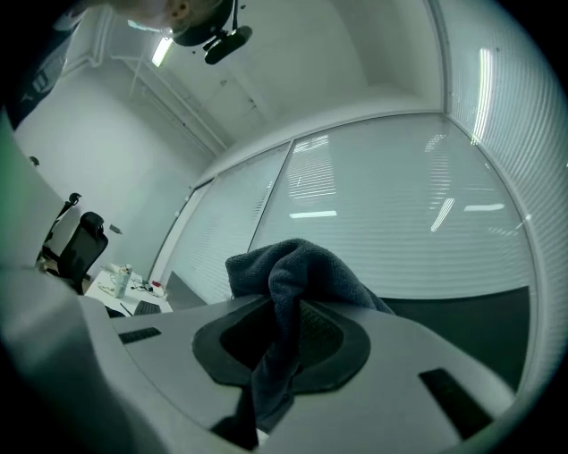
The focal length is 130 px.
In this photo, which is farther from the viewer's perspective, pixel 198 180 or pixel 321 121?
pixel 198 180

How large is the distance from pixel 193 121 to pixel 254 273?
3.73 metres

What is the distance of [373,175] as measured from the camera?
539mm

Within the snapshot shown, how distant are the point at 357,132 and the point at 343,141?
136 mm

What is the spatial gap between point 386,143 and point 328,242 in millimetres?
683

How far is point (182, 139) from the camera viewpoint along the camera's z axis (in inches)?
88.49

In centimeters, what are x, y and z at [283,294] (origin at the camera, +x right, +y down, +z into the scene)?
(-0.1, 4.7, 8.8)

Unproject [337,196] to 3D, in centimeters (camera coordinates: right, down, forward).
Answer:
(24.7, -14.2, 58.9)

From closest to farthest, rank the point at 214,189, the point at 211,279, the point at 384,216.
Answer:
1. the point at 384,216
2. the point at 211,279
3. the point at 214,189

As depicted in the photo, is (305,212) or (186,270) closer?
(305,212)

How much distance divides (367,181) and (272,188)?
56.5cm

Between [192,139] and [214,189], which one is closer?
[214,189]

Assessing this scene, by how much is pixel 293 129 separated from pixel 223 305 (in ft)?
5.32

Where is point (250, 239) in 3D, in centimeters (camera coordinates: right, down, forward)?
(-18.5, 7.1, 71.9)

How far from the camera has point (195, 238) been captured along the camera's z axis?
1.17 metres

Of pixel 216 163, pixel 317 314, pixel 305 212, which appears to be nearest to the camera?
pixel 317 314

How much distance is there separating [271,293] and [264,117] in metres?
2.90

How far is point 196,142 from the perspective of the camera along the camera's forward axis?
2.52 m

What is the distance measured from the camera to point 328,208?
1.909 ft

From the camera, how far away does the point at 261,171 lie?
3.724 feet

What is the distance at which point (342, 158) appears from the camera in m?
0.70

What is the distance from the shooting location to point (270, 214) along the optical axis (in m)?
0.76

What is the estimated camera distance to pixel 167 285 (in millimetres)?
951
